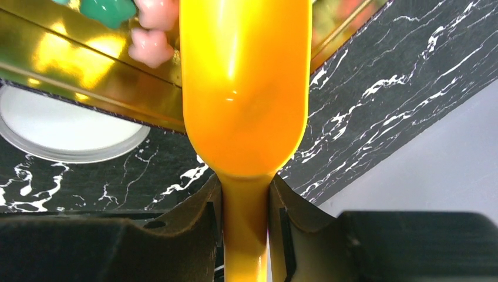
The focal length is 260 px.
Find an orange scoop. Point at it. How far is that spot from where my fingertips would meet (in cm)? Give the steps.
Where the fingertips would meet: at (246, 176), depth ~ 14.9 cm
Orange scoop: at (246, 88), depth ~ 12.8 cm
Forward = object depth - fingertip depth = 12.8 - 14.9 = -2.1 cm
Right of the fingertips ~ 0.0 cm
Down from the fingertips ~ -4.7 cm
Total distance = sqrt(forward**2 + right**2 + down**2) = sqrt((-2.1)**2 + 0.0**2 + (-4.7)**2) = 5.1 cm
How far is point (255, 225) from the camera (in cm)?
12.8
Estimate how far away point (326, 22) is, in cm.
15.1
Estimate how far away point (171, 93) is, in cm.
16.4
